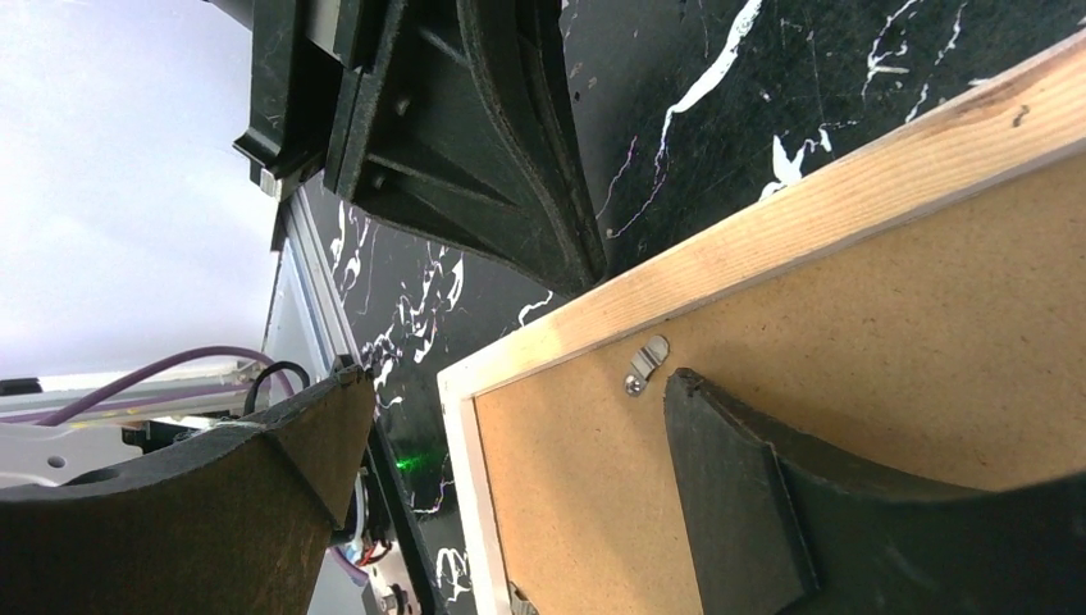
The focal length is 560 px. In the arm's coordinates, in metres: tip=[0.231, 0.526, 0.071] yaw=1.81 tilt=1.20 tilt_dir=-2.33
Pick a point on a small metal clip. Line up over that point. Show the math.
Small metal clip: at (649, 355)
Spot straight below the gripper: (619, 371)
Error right in the picture ≈ 0.012 m
Error up in the picture ≈ 0.005 m
Picture right, in the arm's axes = (cos(yaw), sin(yaw)) = (cos(1.81), sin(1.81)) = (-0.237, 0.972)
Picture up, in the arm's axes = (-sin(yaw), cos(yaw)) = (-0.972, -0.237)
Move = error right × picture right + error up × picture up = 0.012 × (-0.237, 0.972) + 0.005 × (-0.972, -0.237) = (-0.008, 0.010) m
Goal = tip + move = (0.231, 0.526) + (-0.008, 0.010) = (0.223, 0.536) m
Length of the move = √((-0.008)² + 0.010²) = 0.013 m
Lined up before moving (within 0.02 m)? 0.013 < 0.02, so yes
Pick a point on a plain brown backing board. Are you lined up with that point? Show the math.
Plain brown backing board: at (907, 346)
Spot straight below the gripper: (619, 371)
Error right in the picture ≈ 0.078 m
Error up in the picture ≈ 0.009 m
Picture right, in the arm's axes = (cos(yaw), sin(yaw)) = (cos(1.81), sin(1.81)) = (-0.237, 0.972)
Picture up, in the arm's axes = (-sin(yaw), cos(yaw)) = (-0.972, -0.237)
Move = error right × picture right + error up × picture up = 0.078 × (-0.237, 0.972) + 0.009 × (-0.972, -0.237) = (-0.027, 0.074) m
Goal = tip + move = (0.231, 0.526) + (-0.027, 0.074) = (0.204, 0.600) m
Length of the move = √((-0.027)² + 0.074²) = 0.079 m
Lined up (within 0.02 m)? 0.079 ≥ 0.02, so no
